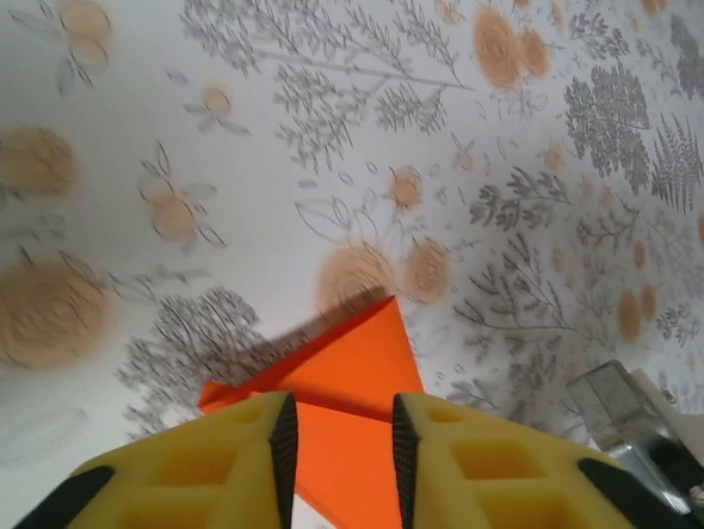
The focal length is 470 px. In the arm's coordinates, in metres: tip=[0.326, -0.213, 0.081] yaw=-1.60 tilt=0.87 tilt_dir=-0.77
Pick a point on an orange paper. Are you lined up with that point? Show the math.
Orange paper: at (344, 379)
Spot straight below the gripper: (212, 378)
Gap right in the image ≈ 0.047 m
Gap up in the image ≈ -0.004 m
Image right, in the arm's axes = (cos(yaw), sin(yaw)) = (cos(-1.60), sin(-1.60)) = (-0.029, -1.000)
Image up, in the arm's axes = (-sin(yaw), cos(yaw)) = (1.000, -0.029)
Move = gap right · image right + gap up · image up = 0.047 · (-0.029, -1.000) + (-0.004) · (1.000, -0.029) = (-0.005, -0.047) m
Goal = tip + move = (0.326, -0.213) + (-0.005, -0.047) = (0.321, -0.260) m
Length of the move = √((-0.005)² + (-0.047)²) = 0.047 m
Lined up (within 0.02 m)? 0.047 ≥ 0.02, so no
